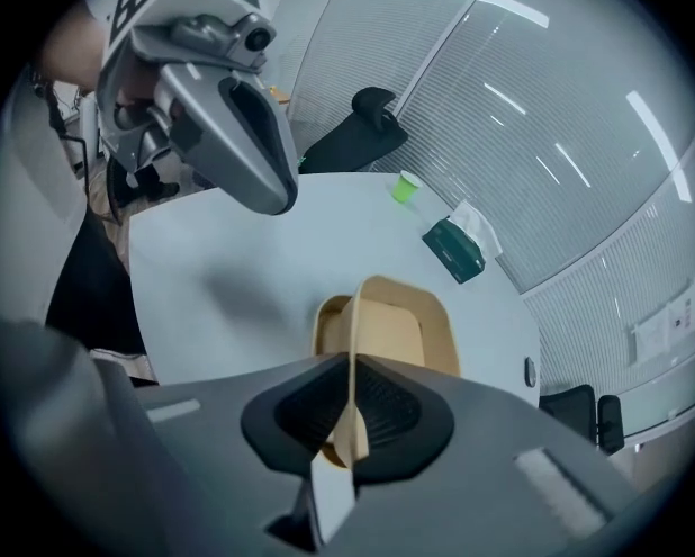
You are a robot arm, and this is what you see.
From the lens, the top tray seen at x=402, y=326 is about 18 cm away.
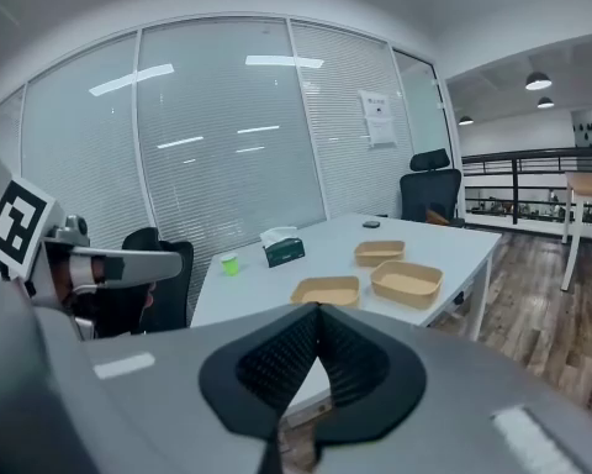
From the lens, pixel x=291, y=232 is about 78 cm away.
